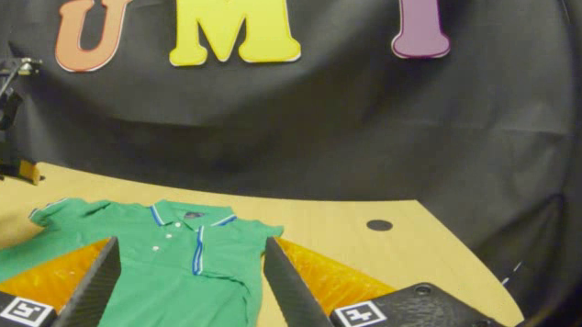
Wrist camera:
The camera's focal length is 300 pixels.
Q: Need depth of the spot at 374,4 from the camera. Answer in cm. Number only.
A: 56.3
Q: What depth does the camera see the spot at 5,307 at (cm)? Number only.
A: 4.9
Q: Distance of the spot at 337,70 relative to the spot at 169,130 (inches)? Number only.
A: 18.5
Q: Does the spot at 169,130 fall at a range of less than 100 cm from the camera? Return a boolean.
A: True
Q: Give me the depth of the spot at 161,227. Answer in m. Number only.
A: 0.501
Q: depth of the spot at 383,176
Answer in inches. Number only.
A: 28.4
